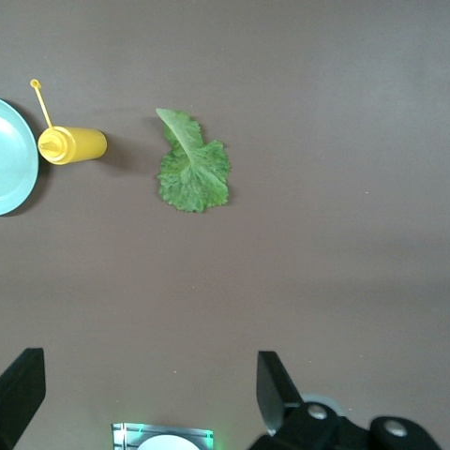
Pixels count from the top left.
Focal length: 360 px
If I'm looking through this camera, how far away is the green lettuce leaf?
56 centimeters.
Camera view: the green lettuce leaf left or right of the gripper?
Right.
